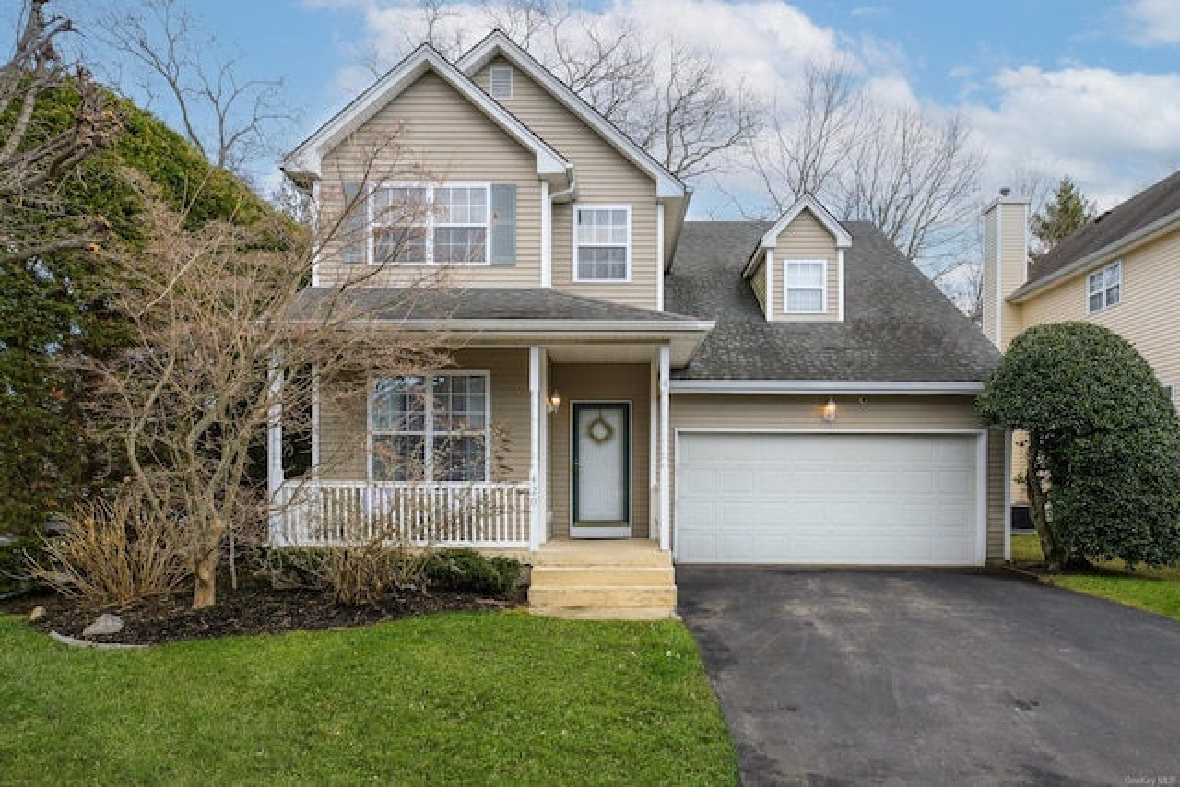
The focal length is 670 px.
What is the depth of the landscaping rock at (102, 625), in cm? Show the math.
Edges: (83, 630), (124, 625)
Physical size: about 36.6 cm
Apparent size = sqrt((124 - 83)^2 + (630 - 625)^2) = 41 px
Distance from the camera = focal length * physical size / apparent size = 670 * 36.6 / 41 = 598.1 cm
